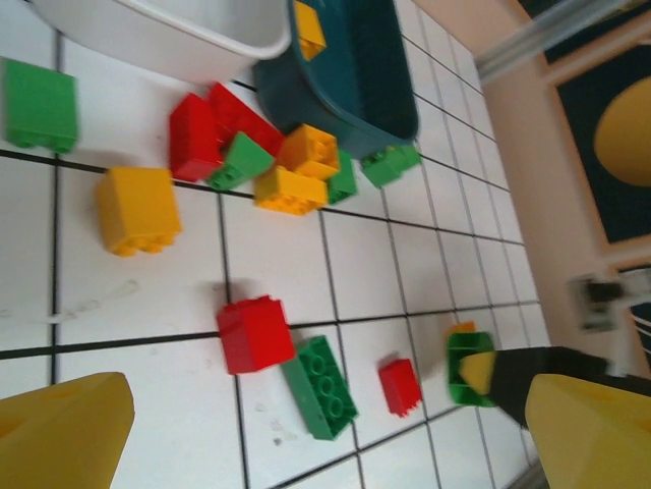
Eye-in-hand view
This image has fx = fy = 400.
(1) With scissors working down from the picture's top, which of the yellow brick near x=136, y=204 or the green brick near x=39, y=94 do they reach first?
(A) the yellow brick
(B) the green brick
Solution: B
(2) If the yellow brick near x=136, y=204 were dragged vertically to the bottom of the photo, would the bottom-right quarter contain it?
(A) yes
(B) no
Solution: B
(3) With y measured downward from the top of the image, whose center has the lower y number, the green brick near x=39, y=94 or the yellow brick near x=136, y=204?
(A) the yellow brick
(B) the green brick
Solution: B
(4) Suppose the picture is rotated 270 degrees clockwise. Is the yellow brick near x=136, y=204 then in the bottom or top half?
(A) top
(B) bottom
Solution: B
